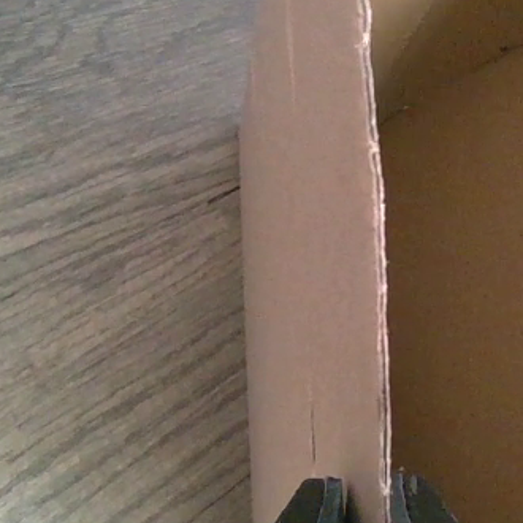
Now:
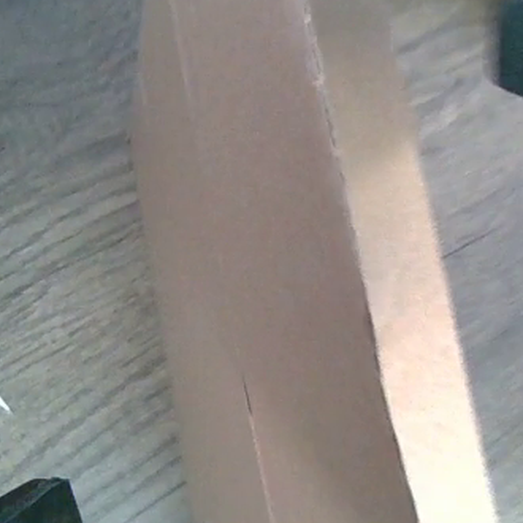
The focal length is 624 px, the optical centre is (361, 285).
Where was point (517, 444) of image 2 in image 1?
hidden
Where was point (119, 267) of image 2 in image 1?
[8, 329]
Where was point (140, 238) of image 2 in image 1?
[38, 292]
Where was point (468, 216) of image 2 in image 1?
hidden
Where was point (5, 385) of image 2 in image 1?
out of view
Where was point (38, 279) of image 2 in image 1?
out of view
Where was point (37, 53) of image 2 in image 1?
out of view
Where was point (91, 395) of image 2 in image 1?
out of view
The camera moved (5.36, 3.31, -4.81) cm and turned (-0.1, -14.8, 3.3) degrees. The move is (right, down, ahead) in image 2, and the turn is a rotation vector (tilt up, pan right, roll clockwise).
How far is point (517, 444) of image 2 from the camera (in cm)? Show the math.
Same point in image 1: hidden, so can't triangulate
Depth ~ 39.0 cm
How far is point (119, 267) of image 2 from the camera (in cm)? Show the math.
Same point in image 1: (8, 329)
Lens distortion: small
Without the rotation = (8, 329) rotated by (0.1, 14.8, -3.3) degrees = (200, 337)
Shift in x = 200 - 119 = 81 px
Pixels from centre = 200 - 361 = -161 px
Depth = (focal length * move right - pixels from centre * move ahead) / shift = (624 * 5.36 - (-161) * (-4.81)) / 81 = (3344.64 - 774.41) / 81 = 2570.23 / 81 = 31.7 cm
